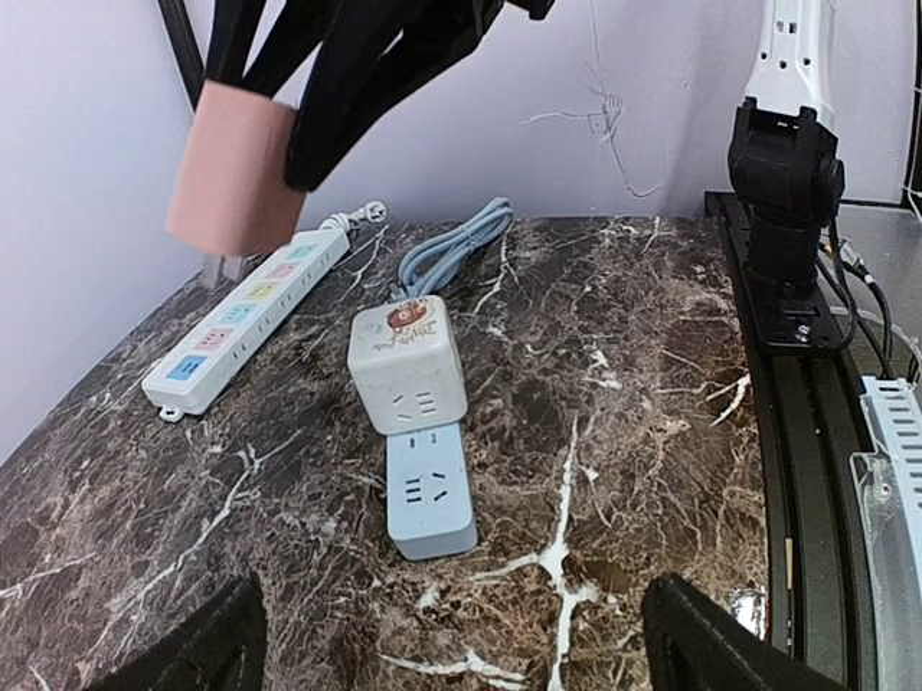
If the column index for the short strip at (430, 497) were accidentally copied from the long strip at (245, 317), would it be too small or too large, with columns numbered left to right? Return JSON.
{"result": "too small"}
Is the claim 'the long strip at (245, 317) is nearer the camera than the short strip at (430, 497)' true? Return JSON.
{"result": "no"}
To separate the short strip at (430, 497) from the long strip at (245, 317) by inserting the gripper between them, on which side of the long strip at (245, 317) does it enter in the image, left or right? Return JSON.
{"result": "right"}
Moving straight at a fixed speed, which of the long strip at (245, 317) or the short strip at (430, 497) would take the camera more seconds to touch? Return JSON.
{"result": "the long strip"}
